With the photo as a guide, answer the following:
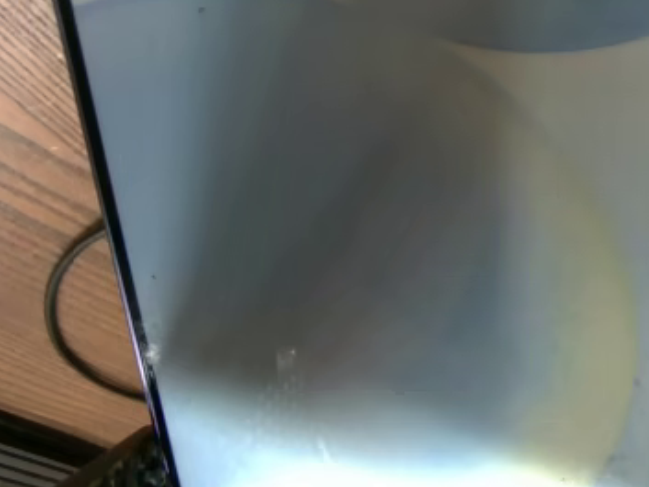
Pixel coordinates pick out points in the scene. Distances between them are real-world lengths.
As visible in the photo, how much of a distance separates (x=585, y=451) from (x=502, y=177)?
0.137ft

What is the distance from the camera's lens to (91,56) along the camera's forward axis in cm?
7.1

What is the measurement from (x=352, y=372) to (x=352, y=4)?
4.5cm

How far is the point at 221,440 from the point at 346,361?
0.89 inches

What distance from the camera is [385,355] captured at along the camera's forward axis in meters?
0.078

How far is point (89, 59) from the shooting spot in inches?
2.82

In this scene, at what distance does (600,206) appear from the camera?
6.7cm

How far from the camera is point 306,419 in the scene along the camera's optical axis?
3.30 inches

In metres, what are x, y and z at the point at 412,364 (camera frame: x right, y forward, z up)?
(0.012, 0.078, -0.016)

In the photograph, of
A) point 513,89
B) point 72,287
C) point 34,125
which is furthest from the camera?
point 72,287

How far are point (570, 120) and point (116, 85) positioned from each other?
0.051m

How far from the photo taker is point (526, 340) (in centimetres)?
7.4

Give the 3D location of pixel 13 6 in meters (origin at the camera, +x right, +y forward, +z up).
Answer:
(-0.090, 0.194, 0.070)

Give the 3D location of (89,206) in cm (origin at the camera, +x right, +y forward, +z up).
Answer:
(-9.3, 26.1, 1.5)

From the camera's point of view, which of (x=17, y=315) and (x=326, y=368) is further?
(x=17, y=315)

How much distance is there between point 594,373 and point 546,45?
4.3cm

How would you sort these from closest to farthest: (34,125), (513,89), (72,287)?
(513,89)
(34,125)
(72,287)

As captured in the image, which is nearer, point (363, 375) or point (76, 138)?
point (363, 375)

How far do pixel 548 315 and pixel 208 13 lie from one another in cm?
5.3

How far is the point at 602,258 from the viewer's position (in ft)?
0.227

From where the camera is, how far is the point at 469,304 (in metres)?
0.074

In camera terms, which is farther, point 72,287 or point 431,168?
point 72,287

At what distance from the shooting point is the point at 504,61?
6.3 cm
